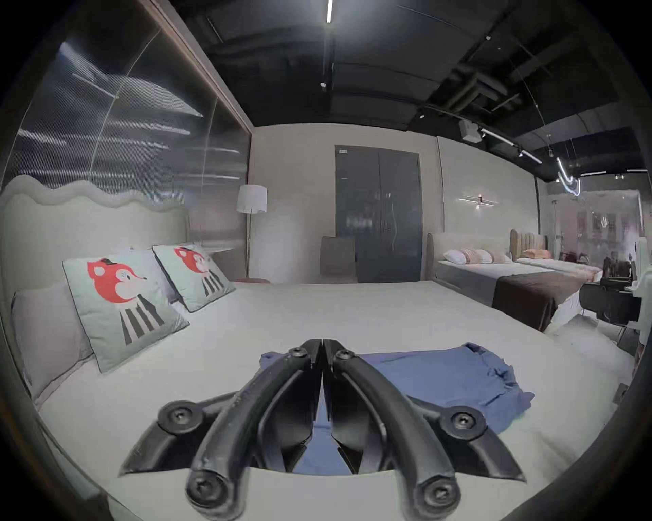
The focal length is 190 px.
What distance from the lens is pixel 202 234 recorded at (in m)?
1.65

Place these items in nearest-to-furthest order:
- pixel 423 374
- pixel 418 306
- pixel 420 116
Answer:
1. pixel 423 374
2. pixel 418 306
3. pixel 420 116

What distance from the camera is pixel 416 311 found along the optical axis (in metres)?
0.81

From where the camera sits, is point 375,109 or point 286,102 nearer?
point 375,109

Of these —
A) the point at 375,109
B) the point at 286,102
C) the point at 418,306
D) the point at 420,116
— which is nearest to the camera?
the point at 418,306

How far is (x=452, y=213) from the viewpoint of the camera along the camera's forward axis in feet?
9.42

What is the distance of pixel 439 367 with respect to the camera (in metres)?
0.39

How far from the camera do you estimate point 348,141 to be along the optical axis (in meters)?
2.71

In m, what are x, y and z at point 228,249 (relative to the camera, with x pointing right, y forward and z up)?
(-1.232, 2.220, 0.135)

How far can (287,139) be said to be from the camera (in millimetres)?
2673

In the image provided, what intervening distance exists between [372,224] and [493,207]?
2.75 metres

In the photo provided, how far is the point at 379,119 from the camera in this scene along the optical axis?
2506 millimetres

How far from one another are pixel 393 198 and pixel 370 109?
145.4 centimetres

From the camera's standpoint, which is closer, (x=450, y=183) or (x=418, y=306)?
(x=418, y=306)

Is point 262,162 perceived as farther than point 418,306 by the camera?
Yes

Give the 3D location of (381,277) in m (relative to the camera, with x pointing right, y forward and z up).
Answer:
(0.873, 2.994, -0.278)

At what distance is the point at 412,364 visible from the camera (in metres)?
0.43

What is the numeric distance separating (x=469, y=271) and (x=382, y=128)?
2618mm

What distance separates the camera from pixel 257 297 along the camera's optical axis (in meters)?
1.01

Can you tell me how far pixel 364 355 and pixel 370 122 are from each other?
3.35 m

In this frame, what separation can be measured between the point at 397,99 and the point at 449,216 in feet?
6.82

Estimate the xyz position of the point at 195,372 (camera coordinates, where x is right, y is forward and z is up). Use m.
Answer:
(-0.338, 0.366, -0.290)

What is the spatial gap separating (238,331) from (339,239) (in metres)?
1.61
